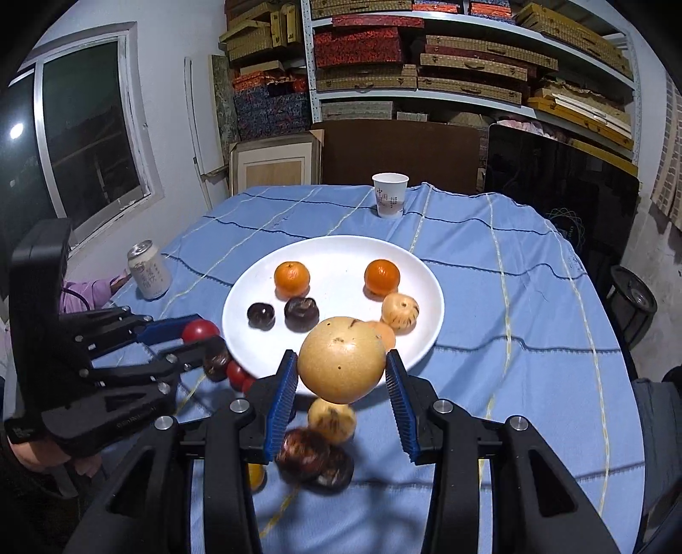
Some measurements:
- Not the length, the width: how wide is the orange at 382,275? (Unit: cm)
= 4.2
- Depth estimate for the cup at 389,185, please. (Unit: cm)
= 46.9
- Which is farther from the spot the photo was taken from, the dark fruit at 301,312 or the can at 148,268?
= can
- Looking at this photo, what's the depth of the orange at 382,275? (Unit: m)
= 0.311
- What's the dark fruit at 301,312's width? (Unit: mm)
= 39
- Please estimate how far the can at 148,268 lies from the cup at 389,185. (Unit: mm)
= 456
